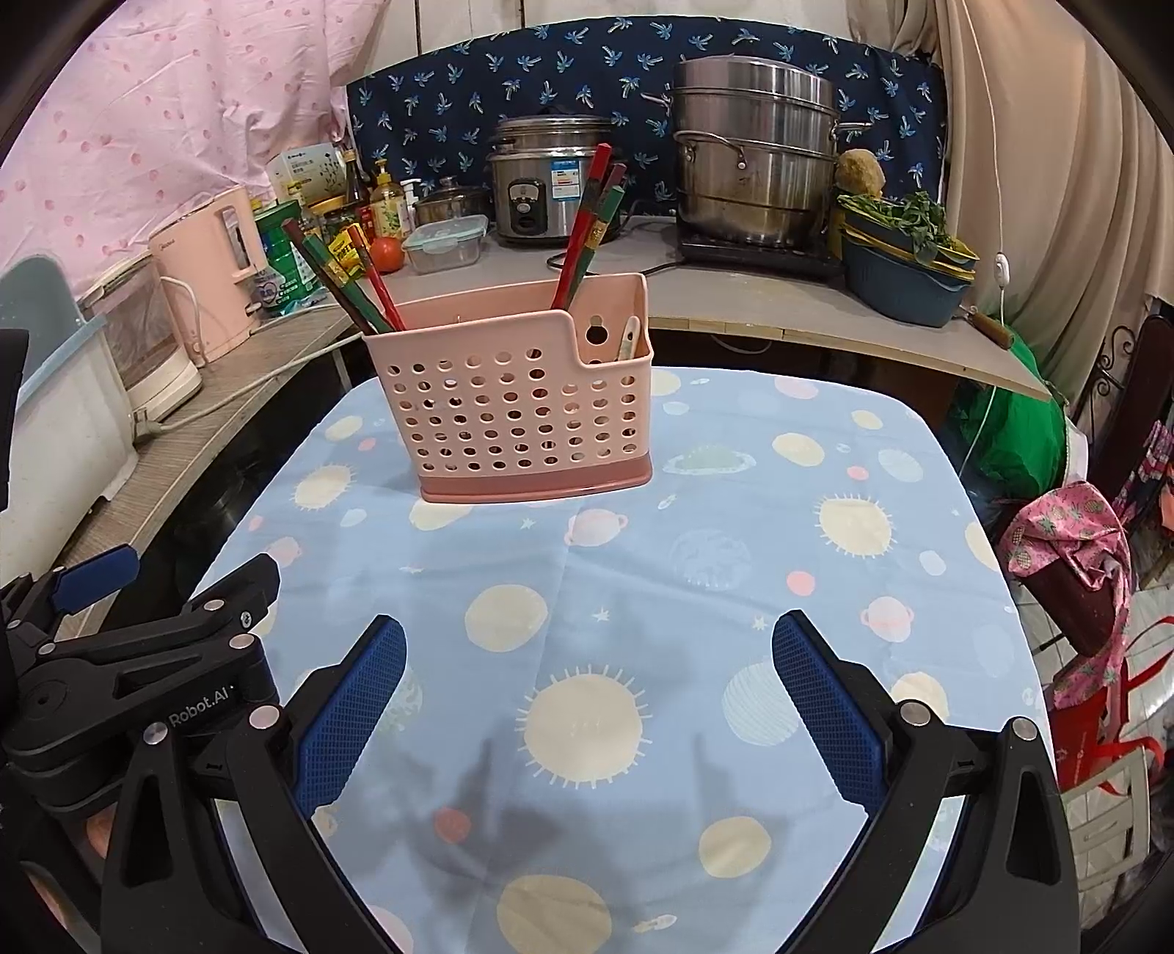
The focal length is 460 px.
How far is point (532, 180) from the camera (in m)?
0.65
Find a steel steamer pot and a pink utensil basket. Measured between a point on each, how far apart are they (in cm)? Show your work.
Steel steamer pot: pixel (756, 127), depth ≈ 46.4 cm
Pink utensil basket: pixel (511, 398), depth ≈ 29.1 cm
Gap in the image plane ≈ 54.9 cm
Depth gap = 46.4 - 29.1 = 17.3 cm
Straight-line distance = √(gap in the image plane² + depth gap²) = √(54.9² + 17.3²) = 57.6 cm
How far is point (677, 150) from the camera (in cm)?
58.4
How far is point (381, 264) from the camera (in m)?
0.73
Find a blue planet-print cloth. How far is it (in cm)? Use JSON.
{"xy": [588, 766], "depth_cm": 20.4}
